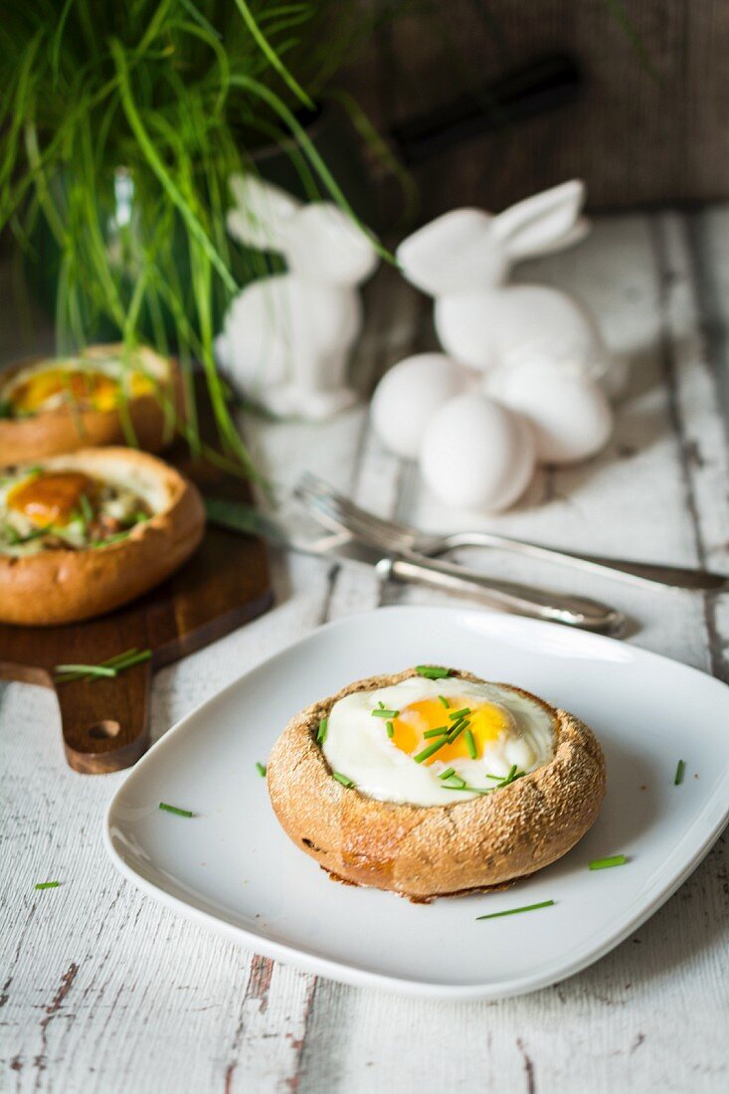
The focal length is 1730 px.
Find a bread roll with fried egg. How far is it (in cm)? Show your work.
Position in the image: (434, 787)
Opposite edges: (270, 784), (605, 784)
Apparent size = 605 - 270 = 335 px
Actual size ≈ 9.8 cm
Distance = focal length · actual size / apparent size = 1730 · 9.8 / 335 = 50.6 cm
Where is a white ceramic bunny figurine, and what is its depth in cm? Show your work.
Position in the image: (294, 303)
Opposite edges: (294, 198), (296, 415)
Apparent size = √((296 - 294)² + (415 - 198)²) = 217 px
Actual size ≈ 9.8 cm
Distance = focal length · actual size / apparent size = 1730 · 9.8 / 217 = 78.1 cm
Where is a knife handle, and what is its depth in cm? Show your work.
Position in the image: (503, 593)
Opposite edges: (379, 562), (622, 624)
Apparent size = √((622 - 379)² + (624 - 562)²) = 251 px
Actual size ≈ 9.4 cm
Distance = focal length · actual size / apparent size = 1730 · 9.4 / 251 = 64.8 cm
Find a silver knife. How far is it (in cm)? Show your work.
Position in the image: (412, 567)
Opposite edges: (208, 507), (622, 626)
Apparent size = √((622 - 208)² + (626 - 507)²) = 431 px
Actual size ≈ 16.6 cm
Distance = focal length · actual size / apparent size = 1730 · 16.6 / 431 = 66.6 cm
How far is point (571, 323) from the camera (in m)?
0.751
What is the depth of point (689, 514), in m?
0.705
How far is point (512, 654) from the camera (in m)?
0.596
